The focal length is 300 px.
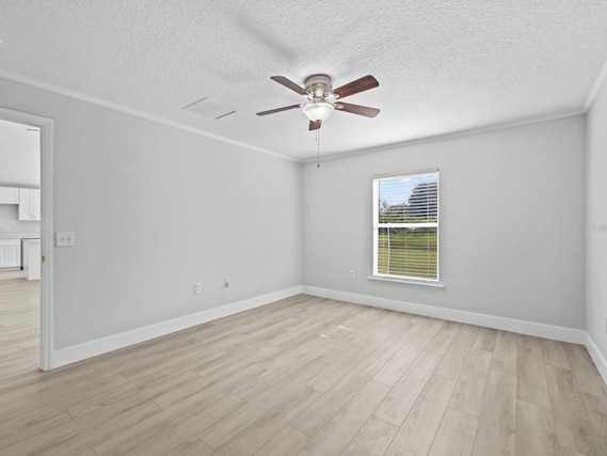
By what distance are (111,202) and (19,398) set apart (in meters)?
1.78

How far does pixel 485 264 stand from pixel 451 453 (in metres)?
2.76

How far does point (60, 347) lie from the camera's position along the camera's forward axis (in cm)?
261

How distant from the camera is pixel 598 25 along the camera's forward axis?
1932 millimetres

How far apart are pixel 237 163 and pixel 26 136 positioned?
3.22 m

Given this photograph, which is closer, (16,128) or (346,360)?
(346,360)

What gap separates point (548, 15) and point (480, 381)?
2.62 m

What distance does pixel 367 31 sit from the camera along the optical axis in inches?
76.3

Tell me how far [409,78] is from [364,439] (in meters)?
2.69

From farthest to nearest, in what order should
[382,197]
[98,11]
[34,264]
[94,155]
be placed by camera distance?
1. [34,264]
2. [382,197]
3. [94,155]
4. [98,11]

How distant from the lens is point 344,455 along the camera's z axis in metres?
1.66

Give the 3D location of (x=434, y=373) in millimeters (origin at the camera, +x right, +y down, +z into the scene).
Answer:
(1144, 1273, 2664)

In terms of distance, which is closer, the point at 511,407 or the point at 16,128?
the point at 511,407

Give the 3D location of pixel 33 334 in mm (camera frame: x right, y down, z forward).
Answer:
(-3193, 1260, 3363)

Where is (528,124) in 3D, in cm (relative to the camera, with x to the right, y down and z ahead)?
(264, -122, 363)

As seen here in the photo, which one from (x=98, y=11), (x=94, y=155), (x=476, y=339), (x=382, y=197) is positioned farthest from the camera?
(x=382, y=197)

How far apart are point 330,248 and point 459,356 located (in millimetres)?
2692

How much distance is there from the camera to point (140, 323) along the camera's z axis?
3240 millimetres

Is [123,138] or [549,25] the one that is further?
[123,138]

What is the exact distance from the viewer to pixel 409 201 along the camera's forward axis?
4592 mm

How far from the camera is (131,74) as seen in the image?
2.42m

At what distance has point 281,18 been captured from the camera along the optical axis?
1796 millimetres

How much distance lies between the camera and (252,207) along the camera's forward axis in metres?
4.67
